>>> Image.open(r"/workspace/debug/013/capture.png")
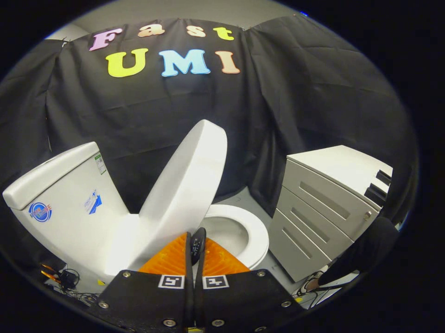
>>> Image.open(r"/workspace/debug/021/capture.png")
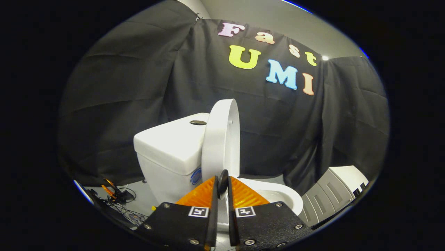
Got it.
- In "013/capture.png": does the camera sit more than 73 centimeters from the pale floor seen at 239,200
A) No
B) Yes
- B) Yes
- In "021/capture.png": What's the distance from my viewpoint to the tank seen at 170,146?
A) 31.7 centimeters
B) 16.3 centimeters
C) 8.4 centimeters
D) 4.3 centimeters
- B) 16.3 centimeters
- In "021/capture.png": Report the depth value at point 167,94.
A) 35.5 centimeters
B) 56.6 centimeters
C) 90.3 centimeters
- C) 90.3 centimeters
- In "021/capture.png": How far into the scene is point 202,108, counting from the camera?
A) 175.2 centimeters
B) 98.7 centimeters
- B) 98.7 centimeters
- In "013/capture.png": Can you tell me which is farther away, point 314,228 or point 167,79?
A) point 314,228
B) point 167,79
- B) point 167,79
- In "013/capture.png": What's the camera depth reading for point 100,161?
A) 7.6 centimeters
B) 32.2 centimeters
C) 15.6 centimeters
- B) 32.2 centimeters
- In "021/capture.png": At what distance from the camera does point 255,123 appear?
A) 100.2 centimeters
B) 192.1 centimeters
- A) 100.2 centimeters
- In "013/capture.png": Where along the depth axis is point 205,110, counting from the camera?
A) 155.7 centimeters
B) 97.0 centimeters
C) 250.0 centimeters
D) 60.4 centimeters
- B) 97.0 centimeters
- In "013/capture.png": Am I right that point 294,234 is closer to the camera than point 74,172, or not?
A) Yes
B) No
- B) No
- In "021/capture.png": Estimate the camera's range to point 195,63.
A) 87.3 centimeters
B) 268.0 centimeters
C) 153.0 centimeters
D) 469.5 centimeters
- A) 87.3 centimeters
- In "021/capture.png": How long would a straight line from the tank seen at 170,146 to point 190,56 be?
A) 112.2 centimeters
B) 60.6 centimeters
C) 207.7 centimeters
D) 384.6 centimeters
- A) 112.2 centimeters
